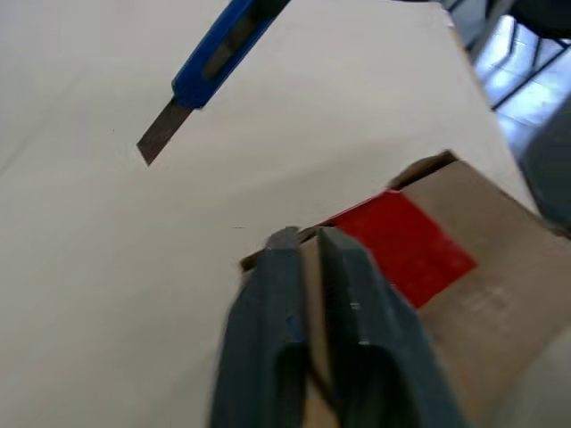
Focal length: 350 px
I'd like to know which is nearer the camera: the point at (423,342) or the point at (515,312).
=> point at (423,342)
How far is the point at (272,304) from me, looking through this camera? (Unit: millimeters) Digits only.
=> 62
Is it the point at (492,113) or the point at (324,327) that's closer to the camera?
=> point at (324,327)
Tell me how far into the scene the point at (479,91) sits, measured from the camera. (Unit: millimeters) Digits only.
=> 353
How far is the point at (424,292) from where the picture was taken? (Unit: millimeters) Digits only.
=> 130
